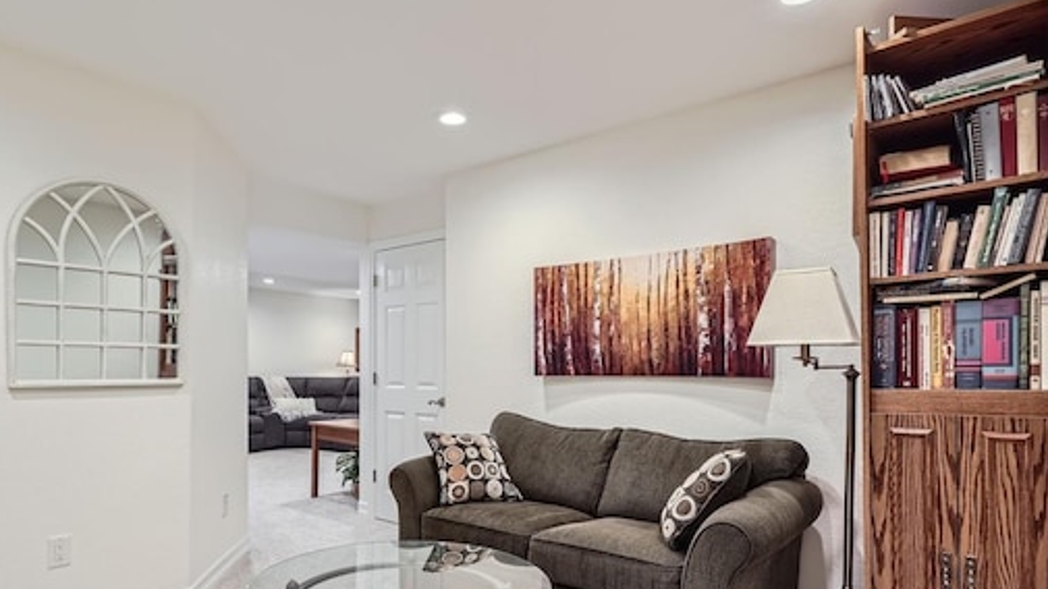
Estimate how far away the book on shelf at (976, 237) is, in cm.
188.0
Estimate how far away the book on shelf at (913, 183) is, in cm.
201.3
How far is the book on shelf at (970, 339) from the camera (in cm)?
188.4
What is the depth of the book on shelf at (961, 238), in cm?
191.5
